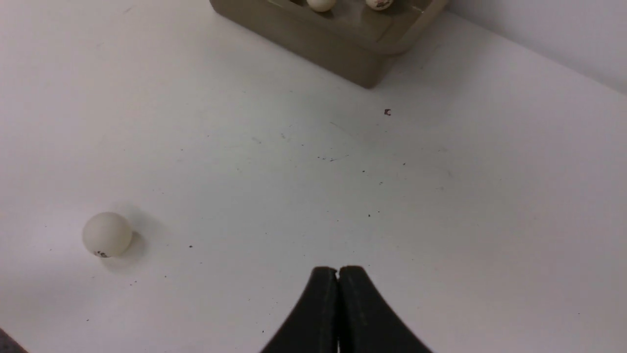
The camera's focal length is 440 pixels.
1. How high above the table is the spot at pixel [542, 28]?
Its height is 0.028m.
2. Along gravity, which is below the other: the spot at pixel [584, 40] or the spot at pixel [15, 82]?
It's the spot at pixel [15, 82].
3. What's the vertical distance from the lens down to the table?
It's 0.413m up.
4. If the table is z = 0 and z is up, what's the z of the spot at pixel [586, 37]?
It's 0.042m up.
